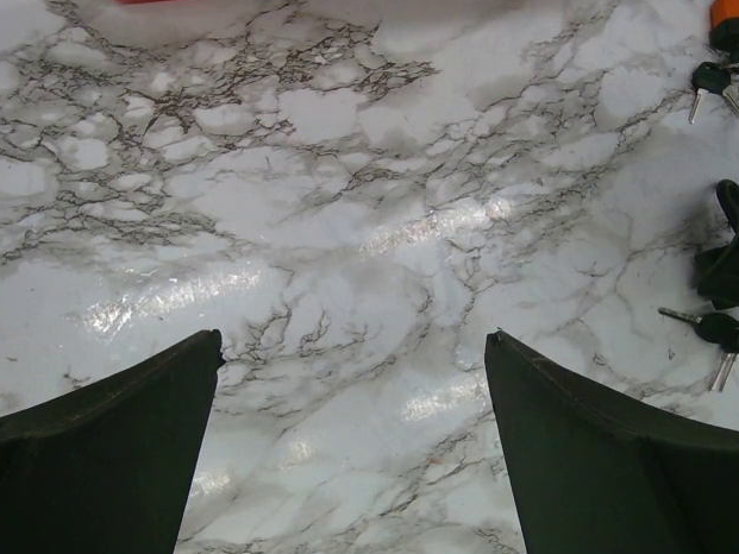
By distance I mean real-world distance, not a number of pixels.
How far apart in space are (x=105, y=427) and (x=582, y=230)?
1.221ft

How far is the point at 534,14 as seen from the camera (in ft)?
1.254

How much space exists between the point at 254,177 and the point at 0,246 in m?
0.165

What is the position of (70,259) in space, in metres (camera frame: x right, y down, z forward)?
(-0.194, -0.011, 0.302)

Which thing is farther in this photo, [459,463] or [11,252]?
[459,463]

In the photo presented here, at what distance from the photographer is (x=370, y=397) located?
0.333 m

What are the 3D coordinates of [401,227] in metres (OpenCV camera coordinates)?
(0.024, -0.037, 0.347)

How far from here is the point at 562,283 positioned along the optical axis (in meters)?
0.369

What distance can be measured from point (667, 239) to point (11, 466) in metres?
0.450

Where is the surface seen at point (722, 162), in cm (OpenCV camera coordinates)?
(31.4, -10.2, 40.9)

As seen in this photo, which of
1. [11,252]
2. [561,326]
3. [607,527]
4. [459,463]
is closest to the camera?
[607,527]

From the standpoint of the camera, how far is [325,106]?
34.2 centimetres

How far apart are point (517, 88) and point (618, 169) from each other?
10.9 centimetres

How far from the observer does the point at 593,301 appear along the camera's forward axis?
0.374 m

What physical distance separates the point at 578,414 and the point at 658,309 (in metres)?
0.365

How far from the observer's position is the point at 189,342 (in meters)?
0.130

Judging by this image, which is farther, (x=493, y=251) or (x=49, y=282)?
(x=493, y=251)

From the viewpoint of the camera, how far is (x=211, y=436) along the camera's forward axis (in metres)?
0.310

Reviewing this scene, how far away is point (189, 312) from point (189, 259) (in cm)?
3.5

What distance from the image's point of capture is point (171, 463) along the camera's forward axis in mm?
113

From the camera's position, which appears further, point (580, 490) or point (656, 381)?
point (656, 381)

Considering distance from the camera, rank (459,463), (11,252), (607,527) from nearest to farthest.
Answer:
(607,527) → (11,252) → (459,463)

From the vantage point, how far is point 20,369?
291 millimetres
